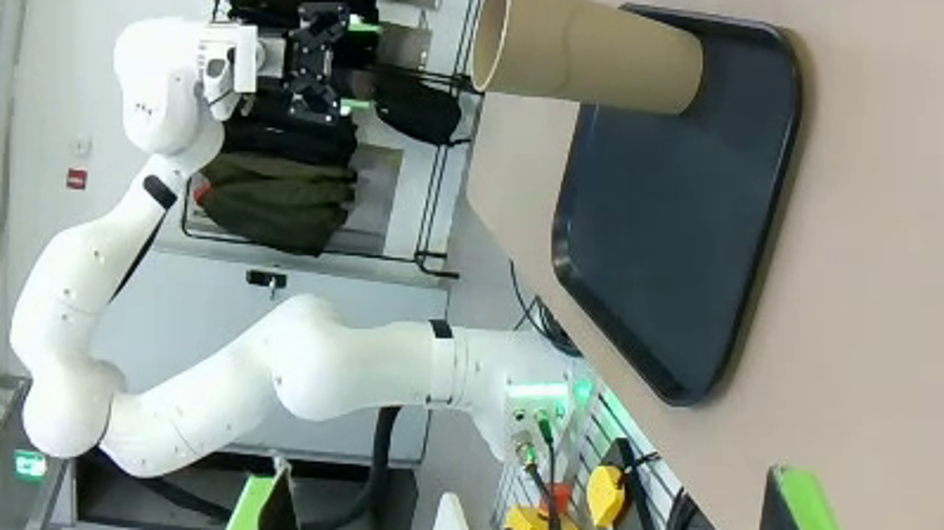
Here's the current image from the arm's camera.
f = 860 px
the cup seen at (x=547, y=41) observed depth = 567 millimetres
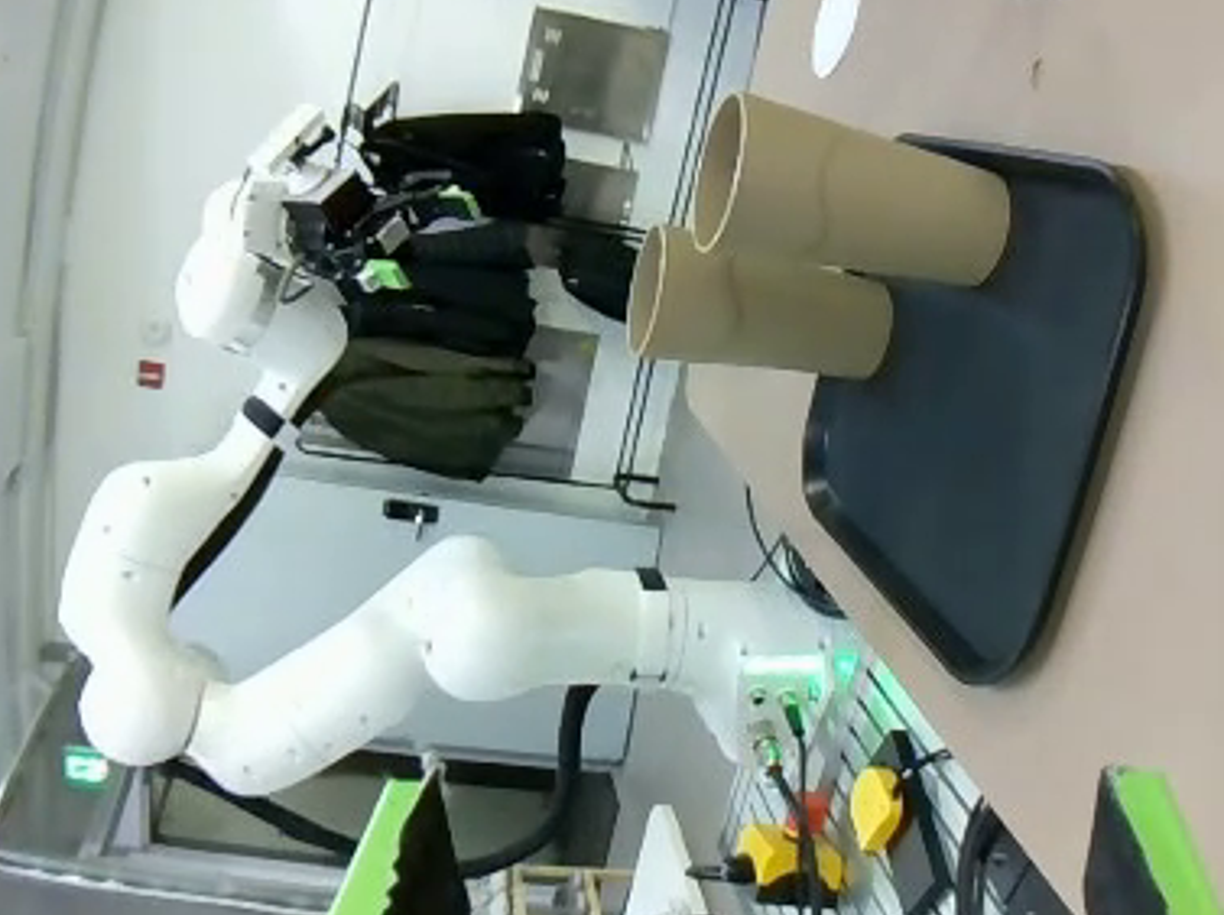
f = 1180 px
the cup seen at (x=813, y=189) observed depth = 571 millimetres
